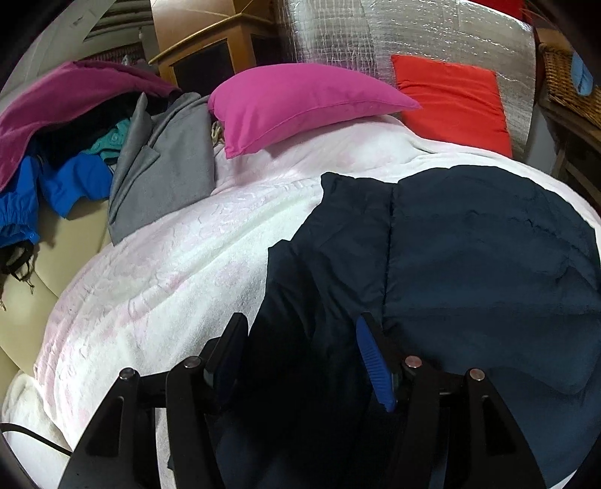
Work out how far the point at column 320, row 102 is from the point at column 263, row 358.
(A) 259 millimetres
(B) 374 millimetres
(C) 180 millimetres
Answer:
(B)
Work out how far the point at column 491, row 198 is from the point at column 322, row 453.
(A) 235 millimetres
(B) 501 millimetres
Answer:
(A)
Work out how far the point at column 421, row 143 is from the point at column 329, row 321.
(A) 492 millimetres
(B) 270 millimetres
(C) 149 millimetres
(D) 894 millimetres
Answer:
(A)
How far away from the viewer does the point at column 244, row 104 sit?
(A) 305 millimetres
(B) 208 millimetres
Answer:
(A)
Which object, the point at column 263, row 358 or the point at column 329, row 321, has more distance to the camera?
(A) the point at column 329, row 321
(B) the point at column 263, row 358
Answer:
(A)
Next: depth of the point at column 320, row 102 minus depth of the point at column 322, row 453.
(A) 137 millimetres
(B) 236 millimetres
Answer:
(B)
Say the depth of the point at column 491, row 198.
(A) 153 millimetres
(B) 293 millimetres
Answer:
(A)
